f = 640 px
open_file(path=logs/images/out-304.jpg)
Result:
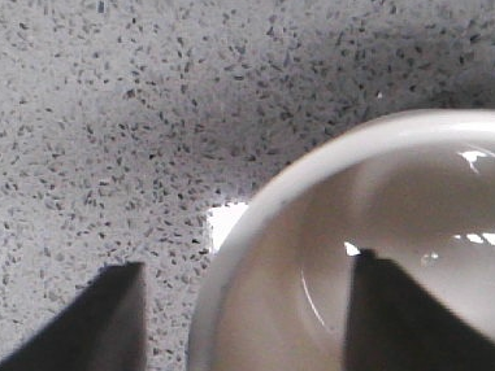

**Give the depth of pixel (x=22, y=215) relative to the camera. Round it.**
Its depth is about 22 cm.

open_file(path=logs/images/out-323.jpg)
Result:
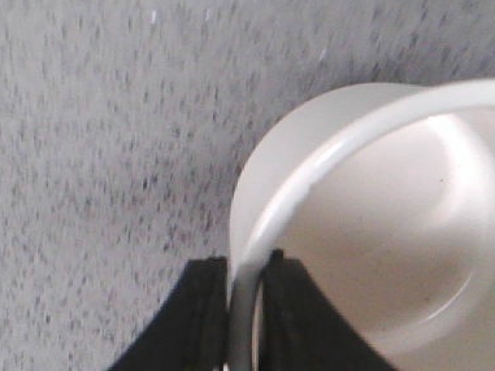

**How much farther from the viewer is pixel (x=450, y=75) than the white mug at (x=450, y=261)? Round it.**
I'd say 5 cm.

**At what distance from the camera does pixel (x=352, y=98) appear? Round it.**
Approximately 23 cm.

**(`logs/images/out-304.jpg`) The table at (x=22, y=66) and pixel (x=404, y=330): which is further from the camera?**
The table at (x=22, y=66) is the farther one.

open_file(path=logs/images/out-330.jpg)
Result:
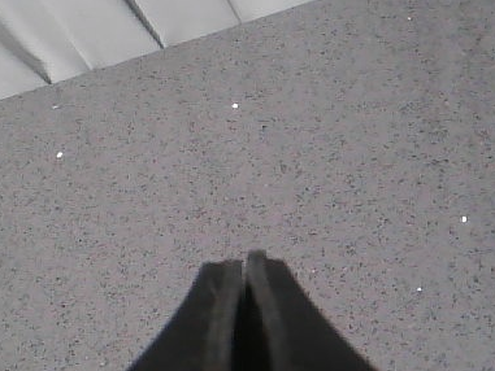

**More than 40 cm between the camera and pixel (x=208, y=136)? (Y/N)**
Y

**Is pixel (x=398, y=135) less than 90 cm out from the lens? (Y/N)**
Y

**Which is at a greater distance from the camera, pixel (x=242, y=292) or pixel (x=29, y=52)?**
Pixel (x=29, y=52) is further.

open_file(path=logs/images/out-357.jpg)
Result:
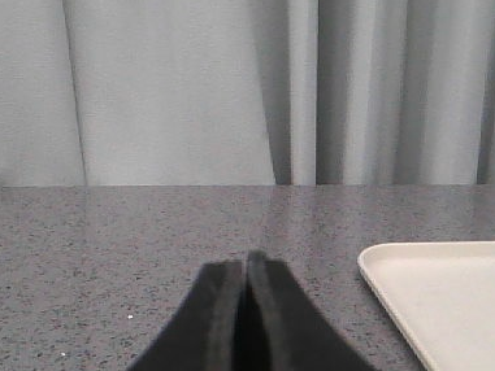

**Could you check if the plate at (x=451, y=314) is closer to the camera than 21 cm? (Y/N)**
N

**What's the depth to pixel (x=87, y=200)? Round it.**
Looks like 59 cm.

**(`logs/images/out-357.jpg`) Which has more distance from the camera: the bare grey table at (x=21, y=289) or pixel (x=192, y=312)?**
It would be the bare grey table at (x=21, y=289).

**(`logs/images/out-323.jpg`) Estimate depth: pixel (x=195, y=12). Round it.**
28 cm.

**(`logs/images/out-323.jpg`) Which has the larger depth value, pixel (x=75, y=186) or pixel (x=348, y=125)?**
I think pixel (x=75, y=186).

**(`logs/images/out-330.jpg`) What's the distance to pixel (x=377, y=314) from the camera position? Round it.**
About 43 cm.

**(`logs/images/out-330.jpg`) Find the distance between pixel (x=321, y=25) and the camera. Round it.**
63 cm from the camera.

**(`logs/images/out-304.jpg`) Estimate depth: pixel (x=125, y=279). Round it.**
It's roughly 11 cm from the lens.

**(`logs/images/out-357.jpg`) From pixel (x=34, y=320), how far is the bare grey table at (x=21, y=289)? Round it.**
roughly 5 cm

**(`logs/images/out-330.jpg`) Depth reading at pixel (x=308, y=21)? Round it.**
Estimated at 64 cm.

